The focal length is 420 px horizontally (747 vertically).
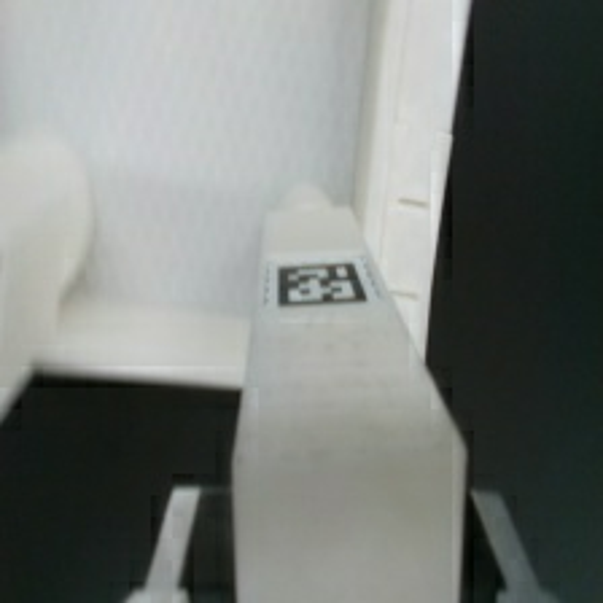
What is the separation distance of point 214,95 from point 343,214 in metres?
0.057

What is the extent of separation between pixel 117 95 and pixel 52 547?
0.126 meters

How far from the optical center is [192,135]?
0.169m

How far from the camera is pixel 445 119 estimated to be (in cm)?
15.1

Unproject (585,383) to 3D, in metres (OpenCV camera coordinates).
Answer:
(0.136, 0.024, 0.207)

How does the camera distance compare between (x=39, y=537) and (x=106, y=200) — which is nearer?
(x=106, y=200)

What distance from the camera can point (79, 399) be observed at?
0.189 meters

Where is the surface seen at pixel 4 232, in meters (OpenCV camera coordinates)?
(-0.080, -0.010, 0.113)

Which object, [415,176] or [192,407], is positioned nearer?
[415,176]

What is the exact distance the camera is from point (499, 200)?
18.7cm

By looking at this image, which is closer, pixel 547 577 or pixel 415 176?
pixel 415 176

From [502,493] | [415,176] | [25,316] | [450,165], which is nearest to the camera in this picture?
[25,316]

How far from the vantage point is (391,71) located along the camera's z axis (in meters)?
0.146

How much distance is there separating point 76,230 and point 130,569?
10.2cm

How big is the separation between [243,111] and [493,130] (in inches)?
4.15

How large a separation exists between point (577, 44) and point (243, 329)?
0.155m

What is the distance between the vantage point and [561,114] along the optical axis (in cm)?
18.2

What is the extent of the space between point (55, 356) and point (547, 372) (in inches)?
8.39

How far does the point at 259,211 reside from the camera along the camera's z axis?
0.580 ft

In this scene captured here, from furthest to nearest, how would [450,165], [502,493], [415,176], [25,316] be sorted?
[502,493]
[450,165]
[415,176]
[25,316]

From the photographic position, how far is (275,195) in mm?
176

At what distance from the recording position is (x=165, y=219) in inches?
6.87

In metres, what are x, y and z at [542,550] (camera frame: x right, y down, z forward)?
(0.124, 0.075, 0.223)
